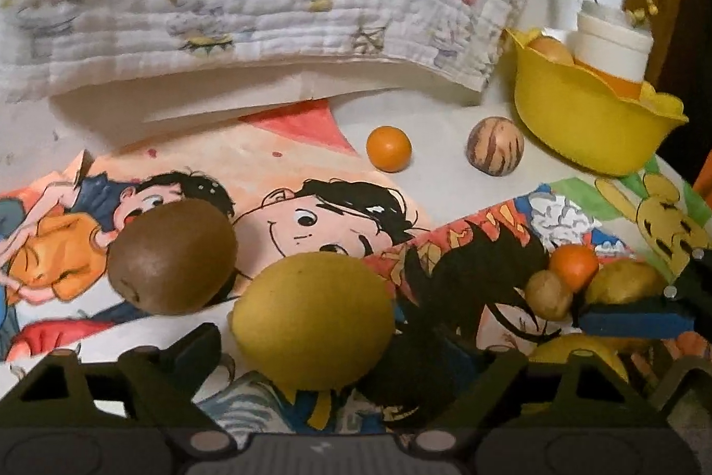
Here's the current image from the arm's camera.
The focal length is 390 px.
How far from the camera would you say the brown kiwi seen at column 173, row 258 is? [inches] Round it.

approximately 6 in

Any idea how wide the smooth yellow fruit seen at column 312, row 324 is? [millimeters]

approximately 54 mm

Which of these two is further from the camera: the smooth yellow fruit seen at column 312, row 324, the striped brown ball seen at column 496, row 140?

the striped brown ball

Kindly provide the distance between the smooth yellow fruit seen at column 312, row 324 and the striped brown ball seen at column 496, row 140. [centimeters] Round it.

approximately 23 cm

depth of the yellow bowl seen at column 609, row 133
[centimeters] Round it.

approximately 27 cm

